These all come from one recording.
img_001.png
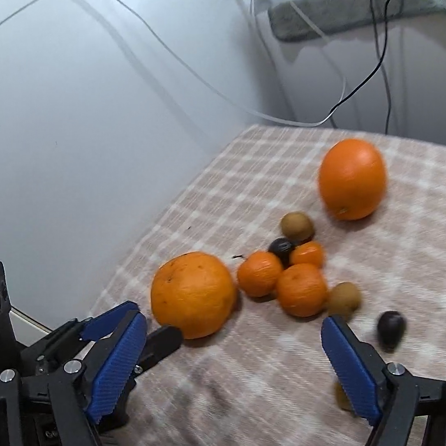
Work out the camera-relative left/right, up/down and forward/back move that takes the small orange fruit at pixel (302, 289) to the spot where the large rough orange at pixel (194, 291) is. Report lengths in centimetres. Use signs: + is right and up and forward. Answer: [-7.7, -0.4, 1.6]
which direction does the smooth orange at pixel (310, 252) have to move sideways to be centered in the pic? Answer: left
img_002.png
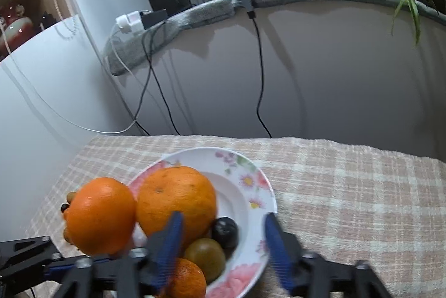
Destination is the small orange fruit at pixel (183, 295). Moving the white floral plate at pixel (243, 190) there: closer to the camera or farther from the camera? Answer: closer
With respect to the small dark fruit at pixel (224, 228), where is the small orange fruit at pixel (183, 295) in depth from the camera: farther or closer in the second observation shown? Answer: closer
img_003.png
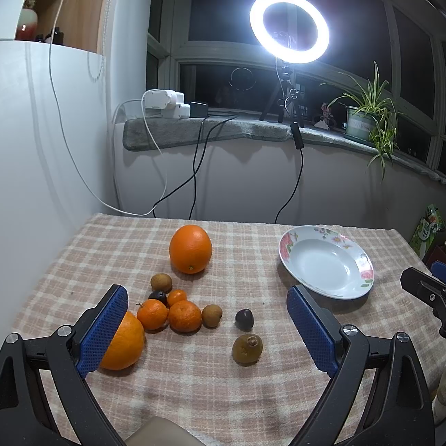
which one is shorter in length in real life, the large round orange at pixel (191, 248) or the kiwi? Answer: kiwi
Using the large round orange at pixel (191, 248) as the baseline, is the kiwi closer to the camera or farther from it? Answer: closer
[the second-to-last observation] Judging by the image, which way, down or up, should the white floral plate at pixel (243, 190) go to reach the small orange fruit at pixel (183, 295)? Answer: down
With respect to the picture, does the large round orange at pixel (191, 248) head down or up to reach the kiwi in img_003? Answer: down
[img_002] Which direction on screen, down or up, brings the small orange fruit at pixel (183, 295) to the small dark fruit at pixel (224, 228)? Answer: up
